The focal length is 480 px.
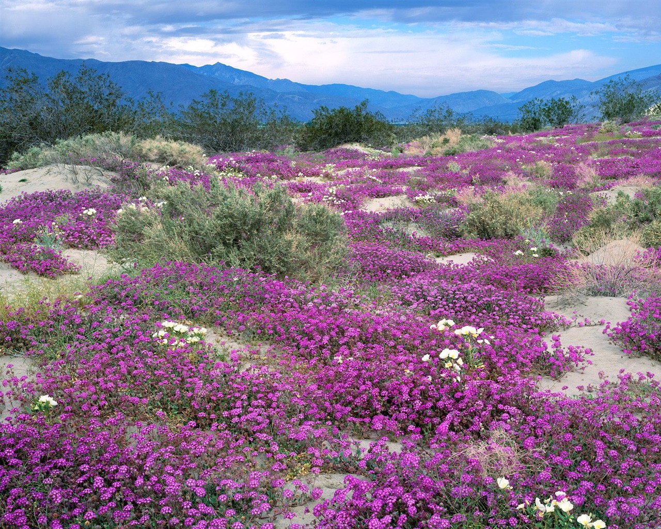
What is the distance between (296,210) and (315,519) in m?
6.52

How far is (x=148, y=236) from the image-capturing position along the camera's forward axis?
8.45m

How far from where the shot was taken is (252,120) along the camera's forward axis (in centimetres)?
2967

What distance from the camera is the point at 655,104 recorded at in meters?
45.4

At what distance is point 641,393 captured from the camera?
14.5 ft

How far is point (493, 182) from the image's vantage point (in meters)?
16.5

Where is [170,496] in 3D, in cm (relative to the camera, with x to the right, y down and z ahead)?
(-98, 143, 297)

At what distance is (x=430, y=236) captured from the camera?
37.5 ft

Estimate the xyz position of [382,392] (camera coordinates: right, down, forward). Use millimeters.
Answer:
(470, 1147, 4332)

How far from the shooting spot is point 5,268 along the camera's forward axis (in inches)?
319

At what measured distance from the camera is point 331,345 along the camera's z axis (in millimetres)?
5414

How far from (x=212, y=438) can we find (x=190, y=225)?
5364mm

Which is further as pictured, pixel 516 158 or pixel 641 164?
pixel 516 158

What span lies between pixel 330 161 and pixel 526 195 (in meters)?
13.8

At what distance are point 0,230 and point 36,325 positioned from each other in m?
5.51

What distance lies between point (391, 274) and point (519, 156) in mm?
16076

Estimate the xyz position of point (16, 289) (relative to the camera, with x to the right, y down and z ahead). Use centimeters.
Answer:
(-458, 36, 705)

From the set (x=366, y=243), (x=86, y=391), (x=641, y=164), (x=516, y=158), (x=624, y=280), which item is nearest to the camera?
(x=86, y=391)

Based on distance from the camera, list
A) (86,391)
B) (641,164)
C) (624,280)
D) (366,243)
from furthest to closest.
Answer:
(641,164) > (366,243) > (624,280) > (86,391)

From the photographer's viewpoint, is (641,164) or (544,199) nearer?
(544,199)

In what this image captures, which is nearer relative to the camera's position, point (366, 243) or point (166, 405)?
point (166, 405)

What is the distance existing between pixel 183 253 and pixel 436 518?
6.34m

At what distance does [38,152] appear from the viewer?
19.5 metres
